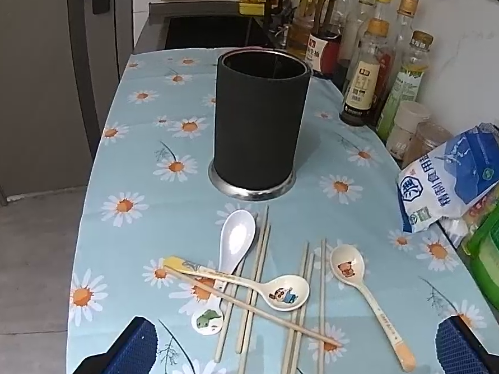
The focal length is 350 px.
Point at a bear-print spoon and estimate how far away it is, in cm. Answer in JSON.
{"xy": [368, 291], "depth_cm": 35.5}
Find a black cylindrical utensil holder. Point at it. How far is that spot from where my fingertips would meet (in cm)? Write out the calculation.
Where the fingertips would meet: pixel (300, 314), depth ≈ 13.1 cm
Black cylindrical utensil holder: pixel (260, 125), depth ≈ 36.6 cm
Forward = object depth − fingertip depth = 36.6 − 13.1 = 23.5 cm
Right of the fingertips ≈ -4.4 cm
Down from the fingertips ≈ -14.4 cm
Distance = √(forward² + right² + down²) = √(23.5² + (-4.4)² + (-14.4)²) = 27.9 cm
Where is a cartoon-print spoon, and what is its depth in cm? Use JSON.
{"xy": [281, 290], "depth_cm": 34.8}
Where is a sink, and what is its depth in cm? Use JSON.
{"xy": [209, 29], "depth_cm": 107.6}
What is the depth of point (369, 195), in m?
0.480
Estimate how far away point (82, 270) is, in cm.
32.0
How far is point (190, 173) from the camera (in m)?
0.451
